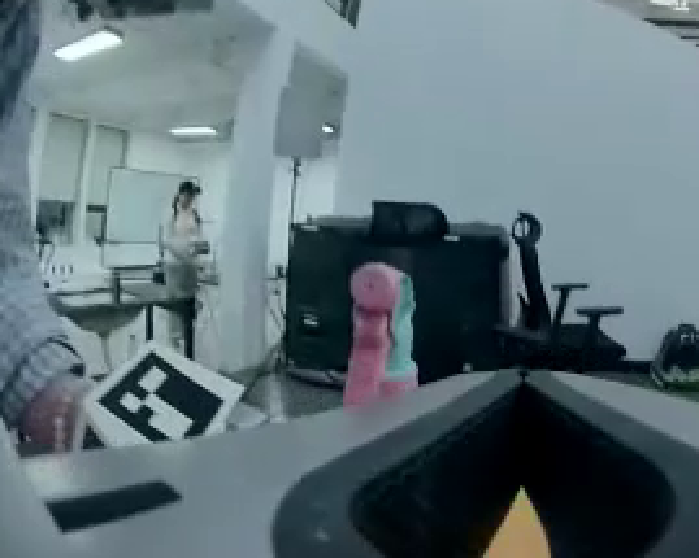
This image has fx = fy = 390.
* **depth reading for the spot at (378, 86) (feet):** 9.8
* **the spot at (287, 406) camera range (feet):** 7.8
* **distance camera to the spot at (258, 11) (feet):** 7.7
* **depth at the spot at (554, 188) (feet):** 7.6
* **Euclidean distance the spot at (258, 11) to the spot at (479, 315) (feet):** 7.8
